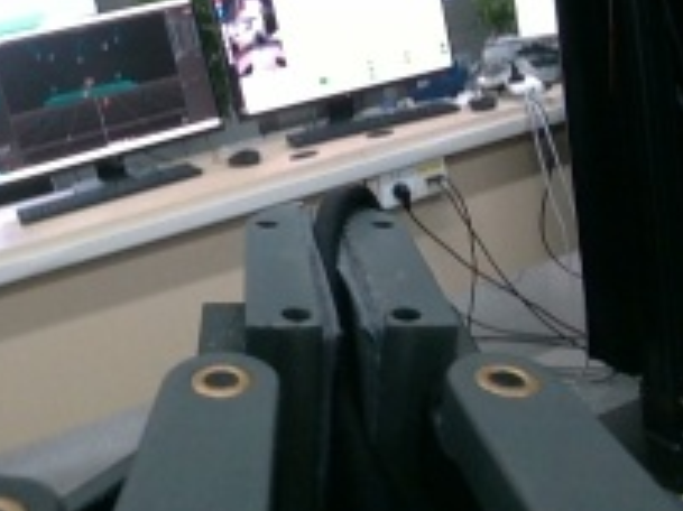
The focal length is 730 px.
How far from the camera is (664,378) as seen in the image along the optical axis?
1.564 m

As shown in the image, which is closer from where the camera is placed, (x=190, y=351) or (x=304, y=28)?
(x=190, y=351)

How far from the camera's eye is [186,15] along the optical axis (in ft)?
6.192

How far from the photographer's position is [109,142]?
1.852m

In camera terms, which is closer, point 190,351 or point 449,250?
point 190,351

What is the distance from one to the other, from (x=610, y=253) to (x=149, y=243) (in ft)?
3.130

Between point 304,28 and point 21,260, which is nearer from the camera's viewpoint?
point 21,260

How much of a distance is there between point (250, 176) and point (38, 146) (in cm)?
56.3

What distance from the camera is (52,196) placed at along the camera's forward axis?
179.3 centimetres

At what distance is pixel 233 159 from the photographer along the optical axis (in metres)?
1.813

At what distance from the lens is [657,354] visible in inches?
61.24

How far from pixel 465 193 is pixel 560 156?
0.811 feet

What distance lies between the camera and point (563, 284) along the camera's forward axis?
2.019 meters

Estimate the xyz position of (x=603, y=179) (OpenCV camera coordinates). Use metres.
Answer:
(0.513, -0.153, 1.505)

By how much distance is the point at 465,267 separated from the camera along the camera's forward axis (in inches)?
73.13

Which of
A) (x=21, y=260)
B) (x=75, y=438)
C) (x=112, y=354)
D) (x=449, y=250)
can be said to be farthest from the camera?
(x=75, y=438)

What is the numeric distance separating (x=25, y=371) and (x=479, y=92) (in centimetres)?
136.6

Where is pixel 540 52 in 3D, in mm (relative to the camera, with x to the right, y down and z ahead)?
(522, -545, 1985)

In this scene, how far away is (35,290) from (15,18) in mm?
3358

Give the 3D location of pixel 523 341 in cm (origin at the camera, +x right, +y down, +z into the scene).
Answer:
(51.4, 24.3, 219.4)

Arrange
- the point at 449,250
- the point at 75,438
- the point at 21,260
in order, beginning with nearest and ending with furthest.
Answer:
1. the point at 21,260
2. the point at 449,250
3. the point at 75,438

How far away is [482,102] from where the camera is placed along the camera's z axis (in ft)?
6.435

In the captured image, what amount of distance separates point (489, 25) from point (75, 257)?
4286 millimetres
